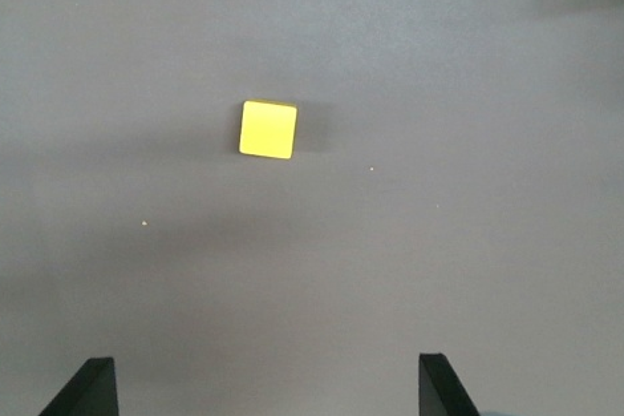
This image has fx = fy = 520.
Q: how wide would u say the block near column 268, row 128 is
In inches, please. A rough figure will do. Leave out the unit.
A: 2
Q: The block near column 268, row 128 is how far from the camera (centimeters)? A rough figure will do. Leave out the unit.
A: 48
